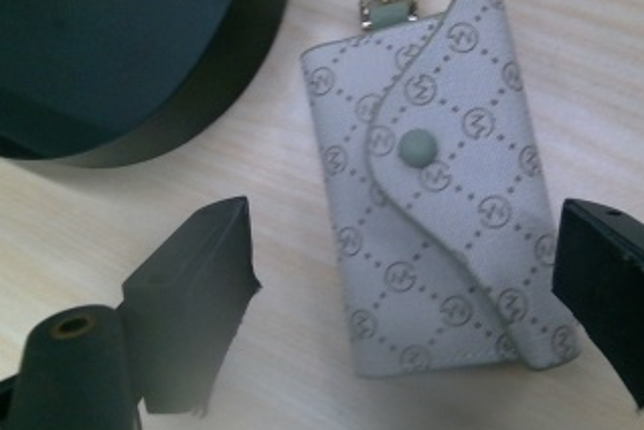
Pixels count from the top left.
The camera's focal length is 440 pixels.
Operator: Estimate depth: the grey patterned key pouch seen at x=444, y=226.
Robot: 12cm
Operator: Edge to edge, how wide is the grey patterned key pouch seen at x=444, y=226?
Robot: 6cm
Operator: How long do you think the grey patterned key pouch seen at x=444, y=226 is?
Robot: 10cm
